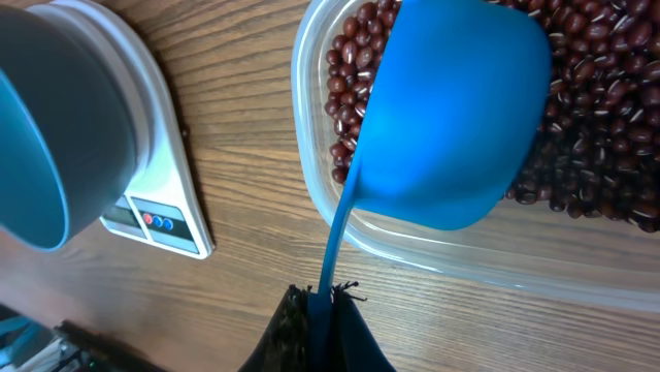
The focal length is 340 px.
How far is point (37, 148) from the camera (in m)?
0.281
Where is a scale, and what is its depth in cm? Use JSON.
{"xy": [155, 216], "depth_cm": 31.1}
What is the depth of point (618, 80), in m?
0.116
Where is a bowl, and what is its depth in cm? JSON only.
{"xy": [67, 141], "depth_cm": 18.5}
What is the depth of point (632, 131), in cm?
11.9
